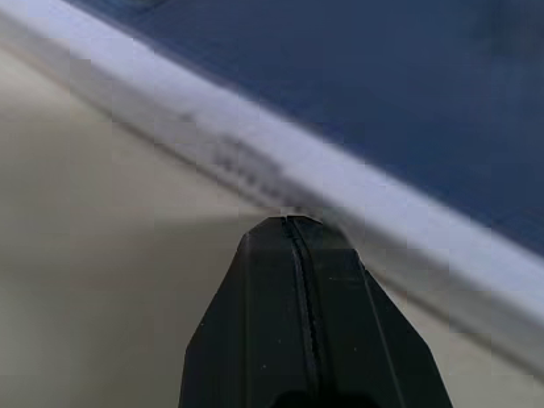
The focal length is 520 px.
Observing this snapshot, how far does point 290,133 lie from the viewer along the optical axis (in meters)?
0.089

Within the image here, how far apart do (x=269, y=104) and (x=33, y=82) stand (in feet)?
0.203

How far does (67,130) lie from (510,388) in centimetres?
10.5

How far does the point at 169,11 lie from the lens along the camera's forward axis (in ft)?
0.316

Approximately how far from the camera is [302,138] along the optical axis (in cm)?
8.9

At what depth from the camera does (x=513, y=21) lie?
10.0 cm

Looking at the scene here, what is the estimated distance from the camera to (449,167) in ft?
0.292

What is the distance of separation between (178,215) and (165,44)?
3.4 centimetres

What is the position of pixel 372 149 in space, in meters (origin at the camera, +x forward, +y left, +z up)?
(0.089, -0.017, 0.009)

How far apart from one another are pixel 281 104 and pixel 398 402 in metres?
0.052

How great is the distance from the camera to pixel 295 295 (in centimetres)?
7.0

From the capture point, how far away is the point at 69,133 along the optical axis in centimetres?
11.3

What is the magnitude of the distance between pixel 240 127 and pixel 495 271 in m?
0.047

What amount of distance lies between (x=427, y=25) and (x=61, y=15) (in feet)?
0.230

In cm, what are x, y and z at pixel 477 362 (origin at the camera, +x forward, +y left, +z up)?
(10.1, -3.9, -3.0)

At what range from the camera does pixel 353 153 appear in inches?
3.49

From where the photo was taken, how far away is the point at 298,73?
9.3 cm

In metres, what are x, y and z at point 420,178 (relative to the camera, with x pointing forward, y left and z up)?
(0.088, -0.025, 0.004)
